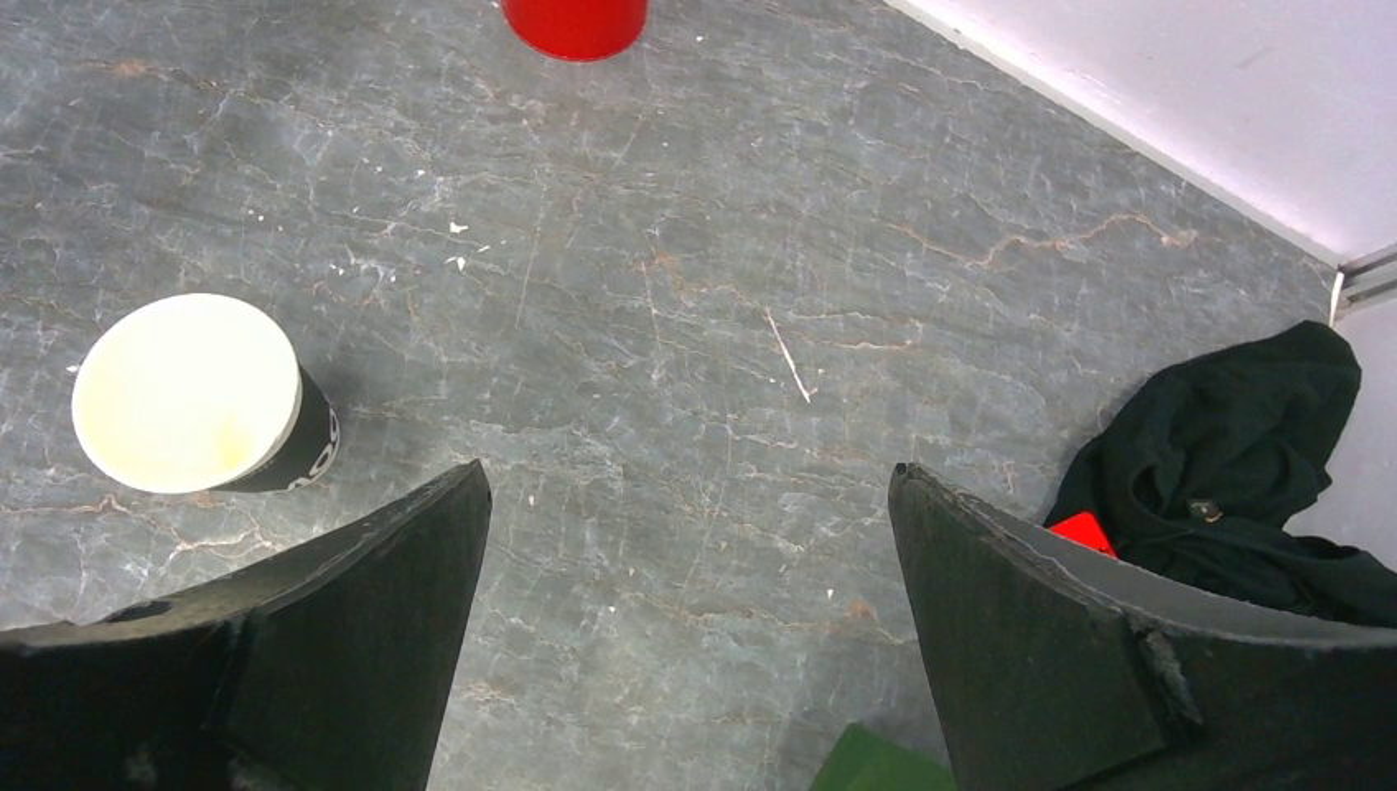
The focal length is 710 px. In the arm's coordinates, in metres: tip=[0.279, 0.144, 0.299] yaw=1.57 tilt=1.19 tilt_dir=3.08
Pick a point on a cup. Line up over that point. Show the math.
Cup: at (201, 407)
Where the gripper would land: (613, 565)
Offset right in the picture ≈ -0.186 m
Offset up in the picture ≈ 0.057 m
Picture right, in the arm's axes = (cos(yaw), sin(yaw)) = (cos(1.57), sin(1.57)) = (0.001, 1.000)
Picture up, in the arm's axes = (-sin(yaw), cos(yaw)) = (-1.000, 0.001)
Move = offset right × picture right + offset up × picture up = -0.186 × (0.001, 1.000) + 0.057 × (-1.000, 0.001) = (-0.057, -0.186) m
New position = tip + move = (0.279, 0.144) + (-0.057, -0.186) = (0.222, -0.042) m
Length of the move = √((-0.057)² + (-0.186)²) = 0.195 m
Lined up before moving (within 0.02 m)? 0.195 ≥ 0.02, so no
